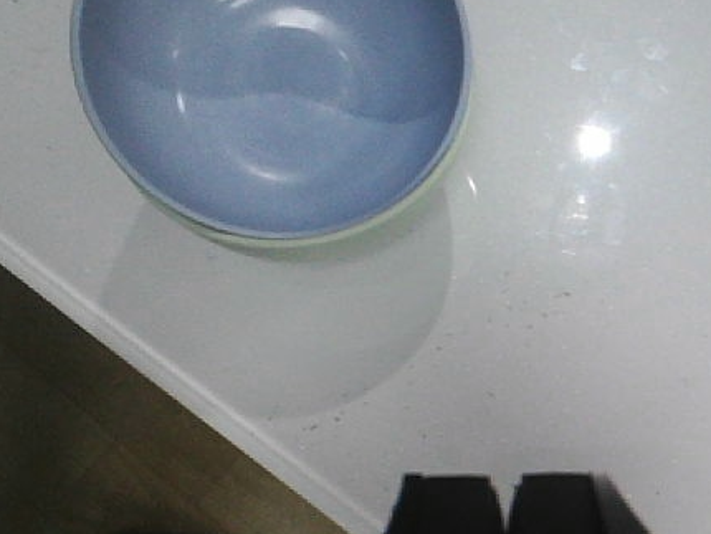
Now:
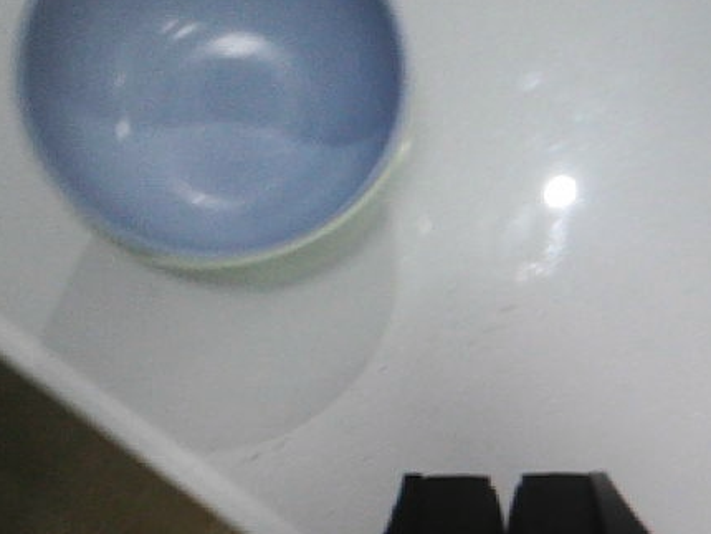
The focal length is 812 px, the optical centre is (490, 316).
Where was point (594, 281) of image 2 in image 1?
[645, 271]
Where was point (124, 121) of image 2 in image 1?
[180, 93]
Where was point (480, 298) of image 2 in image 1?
[530, 283]
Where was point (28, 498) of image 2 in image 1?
[72, 412]
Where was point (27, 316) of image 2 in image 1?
[88, 282]
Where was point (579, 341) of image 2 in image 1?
[627, 332]
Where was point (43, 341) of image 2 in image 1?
[105, 308]
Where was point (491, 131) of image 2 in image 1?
[548, 108]
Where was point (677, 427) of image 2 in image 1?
out of view
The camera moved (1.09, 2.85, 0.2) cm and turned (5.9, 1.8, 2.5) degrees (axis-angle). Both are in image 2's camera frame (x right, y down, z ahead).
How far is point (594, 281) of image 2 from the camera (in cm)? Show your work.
In image 1: (645, 271)
Lens distortion: small
With the camera's turn undone = (645, 271) rotated by (-5.9, -1.8, -2.5) degrees = (618, 349)
Shift in y = 349 - 281 = 68 px
Pixels from centre = 349 - 316 = 33 px
Depth = (focal length * move down - pixels from centre * move ahead) / shift = (812 * 2.85 - 33 * 0.2) / 68 = (2314.2 - 6.6) / 68 = 2307.6 / 68 = 33.9 cm
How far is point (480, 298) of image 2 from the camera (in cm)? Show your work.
In image 1: (530, 283)
Lens distortion: small
With the camera's turn undone = (530, 283) rotated by (-5.9, -1.8, -2.5) degrees = (505, 366)
Shift in y = 366 - 298 = 68 px
Pixels from centre = 366 - 316 = 50 px
Depth = (focal length * move down - pixels from centre * move ahead) / shift = (812 * 2.85 - 50 * 0.2) / 68 = (2314.2 - 10) / 68 = 2304.2 / 68 = 33.9 cm
